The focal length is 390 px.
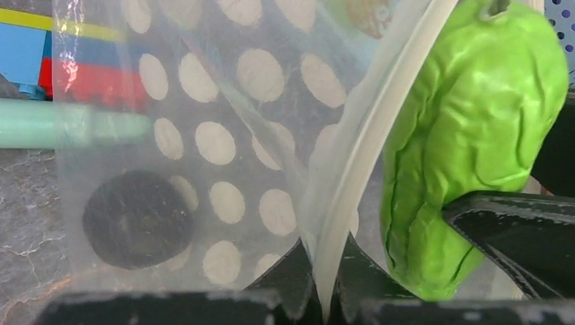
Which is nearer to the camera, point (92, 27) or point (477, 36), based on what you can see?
point (477, 36)

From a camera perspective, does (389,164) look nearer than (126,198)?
Yes

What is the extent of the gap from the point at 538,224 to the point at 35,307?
1.023ft

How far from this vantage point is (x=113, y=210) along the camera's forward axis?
28.8cm

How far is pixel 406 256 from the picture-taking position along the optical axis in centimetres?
11.9

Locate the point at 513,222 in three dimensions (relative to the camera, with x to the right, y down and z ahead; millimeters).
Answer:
(54, 14, 89)

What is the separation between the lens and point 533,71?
0.08 meters

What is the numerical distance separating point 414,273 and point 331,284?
47 mm

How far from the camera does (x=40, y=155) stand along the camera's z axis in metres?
0.30

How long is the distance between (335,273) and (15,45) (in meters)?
0.28

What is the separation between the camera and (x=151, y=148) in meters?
0.28

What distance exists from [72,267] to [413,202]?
10.46 inches

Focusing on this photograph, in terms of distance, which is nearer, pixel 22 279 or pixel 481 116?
pixel 481 116

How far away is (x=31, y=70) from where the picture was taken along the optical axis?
276 millimetres

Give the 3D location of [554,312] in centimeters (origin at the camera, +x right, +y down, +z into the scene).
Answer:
(2.2, 1.3, 3.0)

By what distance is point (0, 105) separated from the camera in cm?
27.3

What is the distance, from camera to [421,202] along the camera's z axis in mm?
106

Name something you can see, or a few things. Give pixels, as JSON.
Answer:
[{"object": "zipper", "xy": [377, 109]}, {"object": "zip-top bag", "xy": [213, 137]}]
